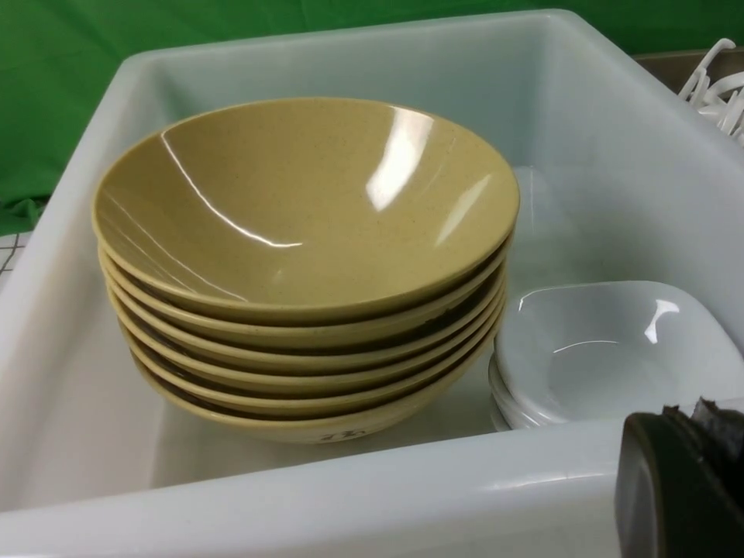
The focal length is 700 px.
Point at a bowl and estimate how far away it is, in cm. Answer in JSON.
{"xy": [298, 211], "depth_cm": 46.0}
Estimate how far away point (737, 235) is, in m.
0.393
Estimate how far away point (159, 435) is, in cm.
44.0
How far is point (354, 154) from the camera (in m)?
0.466
